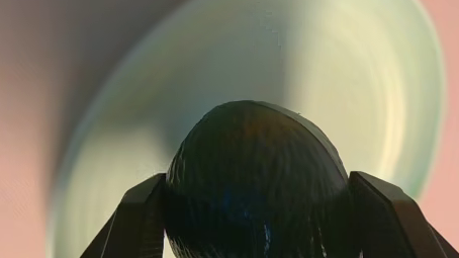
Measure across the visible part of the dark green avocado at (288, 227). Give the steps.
True span ≈ 5.0 cm
Edge pixels: (172, 248), (351, 217)
Span in pixels = √((351 − 172)² + (248 − 217)²) = 182 px
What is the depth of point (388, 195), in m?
0.102
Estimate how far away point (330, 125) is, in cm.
18.2
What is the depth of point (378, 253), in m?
0.101
